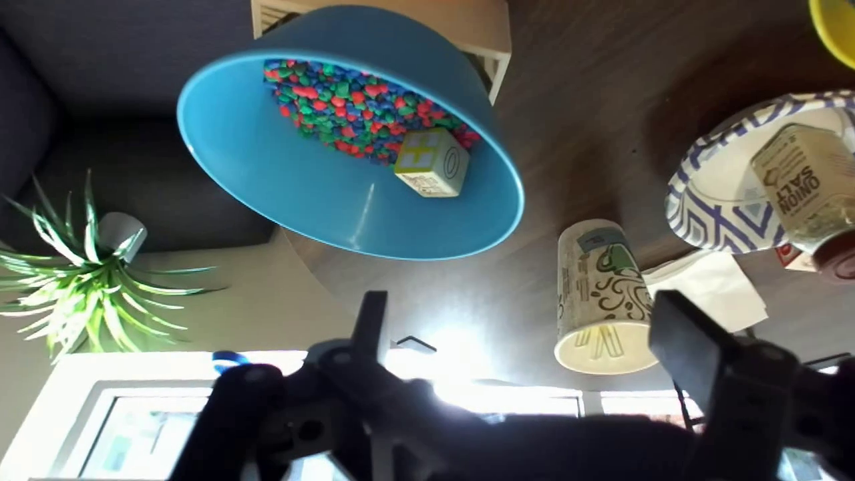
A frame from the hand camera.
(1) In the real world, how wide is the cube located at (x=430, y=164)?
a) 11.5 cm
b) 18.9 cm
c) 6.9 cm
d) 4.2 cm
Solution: d)
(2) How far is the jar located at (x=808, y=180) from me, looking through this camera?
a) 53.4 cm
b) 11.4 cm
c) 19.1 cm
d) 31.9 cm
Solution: d)
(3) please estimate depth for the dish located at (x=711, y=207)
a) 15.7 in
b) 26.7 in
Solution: a)
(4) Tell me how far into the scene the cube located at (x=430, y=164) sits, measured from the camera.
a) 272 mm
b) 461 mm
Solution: a)
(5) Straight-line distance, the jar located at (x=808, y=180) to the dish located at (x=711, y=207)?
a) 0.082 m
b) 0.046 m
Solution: a)
